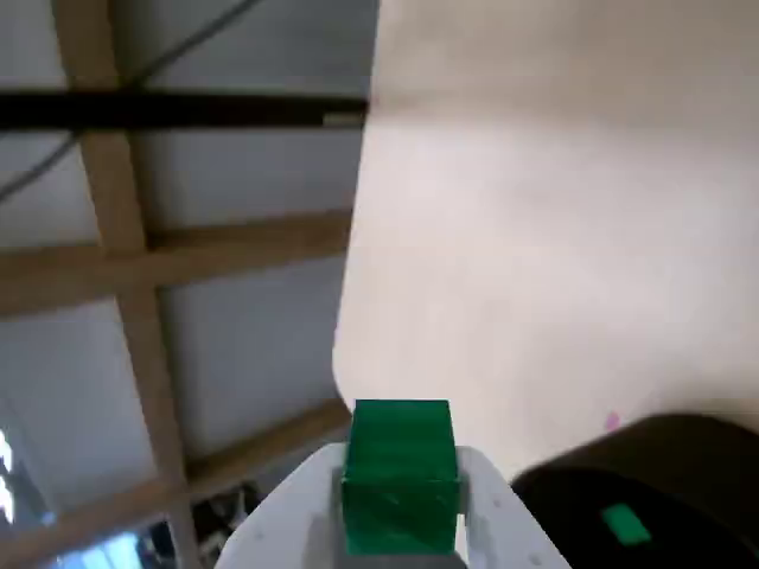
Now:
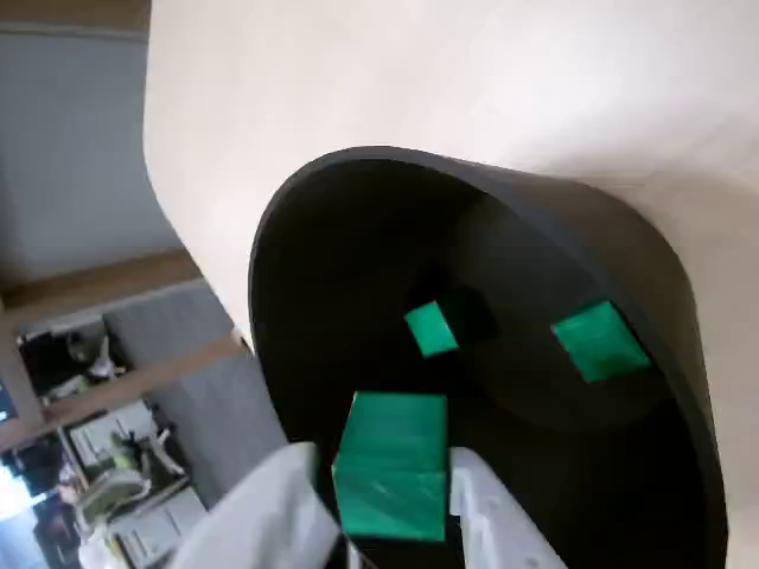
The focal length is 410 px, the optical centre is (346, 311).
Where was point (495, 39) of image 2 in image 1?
[576, 316]
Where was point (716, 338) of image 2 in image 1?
out of view
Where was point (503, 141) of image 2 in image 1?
[601, 375]
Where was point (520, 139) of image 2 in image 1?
[613, 374]
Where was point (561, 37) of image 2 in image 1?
[622, 319]
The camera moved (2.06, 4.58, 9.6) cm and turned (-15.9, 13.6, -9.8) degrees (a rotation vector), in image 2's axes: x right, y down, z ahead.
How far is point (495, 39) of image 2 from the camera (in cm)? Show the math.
In image 1: (576, 316)
Lens distortion: small
Corrected for the turn = (576, 316) rotated by (15.9, -13.6, 9.8) degrees = (470, 234)
Parallax in y = 234 − 39 = 195 px
Pixels from centre = 234 − 311 = -77 px
Depth = (focal length × move down − pixels from centre × move ahead) / parallax = (410 × 4.58 − (-77) × 9.6) / 195 = (1877.8 − (-739.2)) / 195 = 2617 / 195 = 13.4 cm
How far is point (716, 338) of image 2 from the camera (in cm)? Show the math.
In image 1: out of view, so can't triangulate
Estimated depth ≈ 11.6 cm
